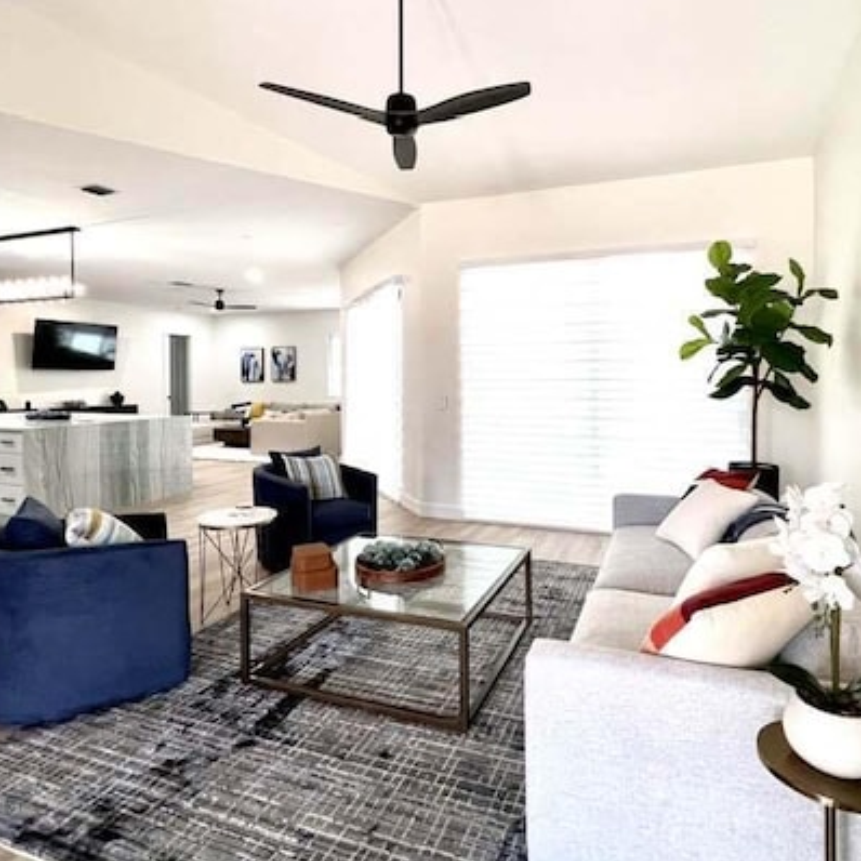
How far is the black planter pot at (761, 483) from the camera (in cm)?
405.1
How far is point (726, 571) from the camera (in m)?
1.84
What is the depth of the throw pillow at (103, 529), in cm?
253.3
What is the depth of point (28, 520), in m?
2.43
